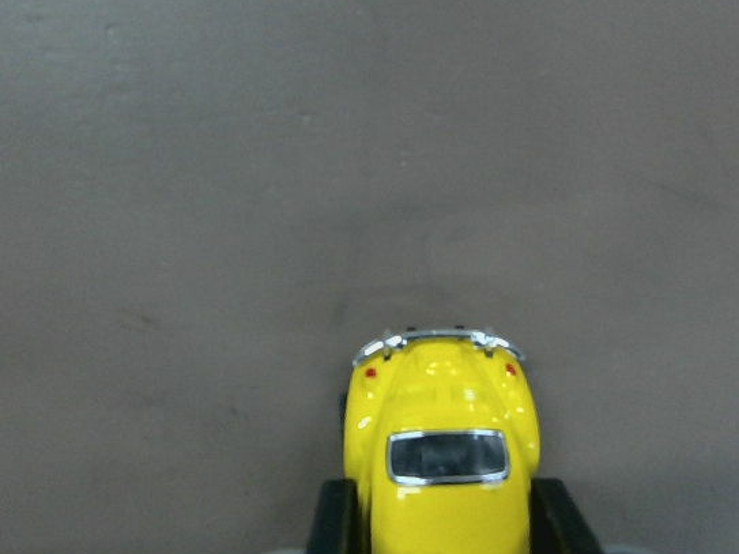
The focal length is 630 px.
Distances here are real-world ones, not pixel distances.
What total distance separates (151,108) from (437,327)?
9.0cm

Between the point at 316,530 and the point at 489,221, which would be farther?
the point at 489,221

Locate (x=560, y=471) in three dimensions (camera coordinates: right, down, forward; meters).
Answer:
(0.052, 0.054, 0.170)

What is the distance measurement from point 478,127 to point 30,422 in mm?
140

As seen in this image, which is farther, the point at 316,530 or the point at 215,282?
the point at 215,282

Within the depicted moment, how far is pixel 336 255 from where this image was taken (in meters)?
0.162

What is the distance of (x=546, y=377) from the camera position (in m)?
0.166

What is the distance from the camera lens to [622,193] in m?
0.158

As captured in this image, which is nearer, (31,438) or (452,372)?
(452,372)

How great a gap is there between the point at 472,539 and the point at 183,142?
115mm

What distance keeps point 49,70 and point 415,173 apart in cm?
9.2

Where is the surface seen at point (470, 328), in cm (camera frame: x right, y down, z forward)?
(2.6, 1.3, 16.2)

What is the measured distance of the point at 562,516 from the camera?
13.3cm

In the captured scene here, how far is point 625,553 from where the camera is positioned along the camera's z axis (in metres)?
0.115

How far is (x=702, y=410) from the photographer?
16.7 centimetres

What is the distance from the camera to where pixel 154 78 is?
15.6 cm

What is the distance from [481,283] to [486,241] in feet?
0.036

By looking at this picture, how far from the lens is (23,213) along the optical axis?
0.162 meters

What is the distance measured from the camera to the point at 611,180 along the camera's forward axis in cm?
15.8

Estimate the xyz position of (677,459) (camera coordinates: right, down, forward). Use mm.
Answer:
(85, 50, 169)

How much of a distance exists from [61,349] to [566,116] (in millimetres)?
142
